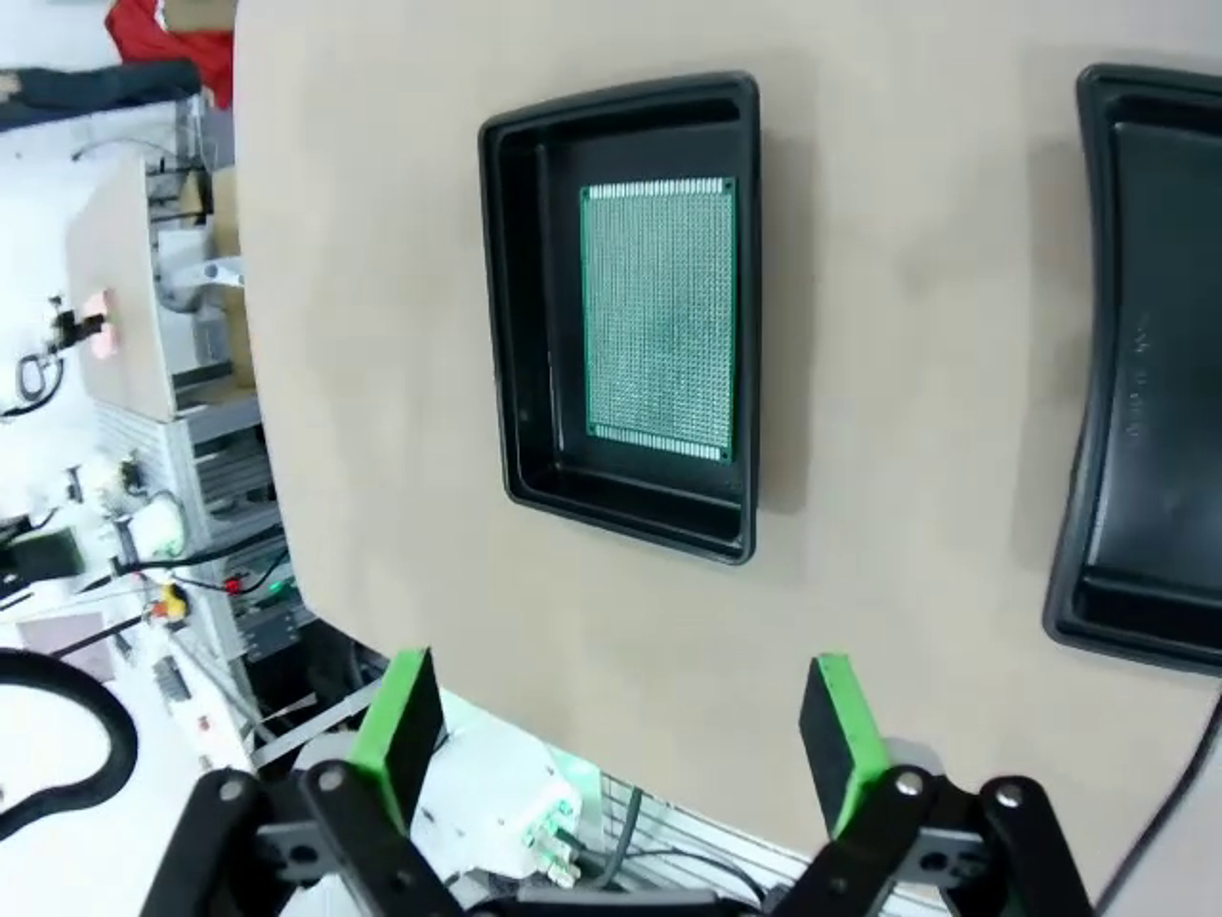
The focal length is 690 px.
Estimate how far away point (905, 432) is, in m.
0.24
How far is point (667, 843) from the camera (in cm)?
59.7
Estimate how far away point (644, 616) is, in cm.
34.7
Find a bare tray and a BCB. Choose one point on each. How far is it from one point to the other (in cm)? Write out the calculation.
Bare tray: at (1146, 365), depth ≈ 18.0 cm
BCB: at (659, 318), depth ≈ 29.0 cm
Offset in the image plane ≈ 16.1 cm
Depth offset = 29.0 - 18.0 = 11.0 cm
Total distance = sqrt(offset in the image plane^2 + depth offset^2) = sqrt(16.1^2 + 11.0^2) = 19.5 cm
